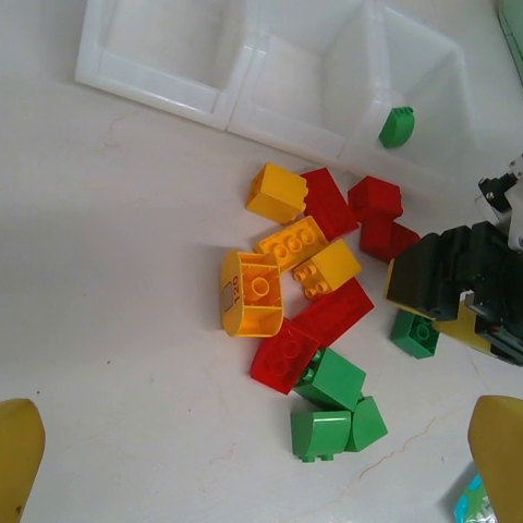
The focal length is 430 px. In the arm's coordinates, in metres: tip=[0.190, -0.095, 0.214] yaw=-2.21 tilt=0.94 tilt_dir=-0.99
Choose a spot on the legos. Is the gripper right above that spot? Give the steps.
Legos: pixel (332, 314)
Spot straight below the gripper: (117, 438)
Offset right in the picture: about 0.152 m
Offset up in the picture: about 0.091 m
Picture right, in the arm's axes = (cos(yaw), sin(yaw)) = (cos(-2.21), sin(-2.21)) = (-0.597, -0.803)
Picture up, in the arm's axes = (-sin(yaw), cos(yaw)) = (0.803, -0.597)
Move = offset right * picture right + offset up * picture up = 0.152 * (-0.597, -0.803) + 0.091 * (0.803, -0.597) = (-0.018, -0.176) m
Target = tip + move = (0.190, -0.095) + (-0.018, -0.176) = (0.172, -0.271) m
Length of the move = sqrt((-0.018)^2 + (-0.176)^2) = 0.177 m
Lined up (within 0.02 m)? 0.177 >= 0.02, so no
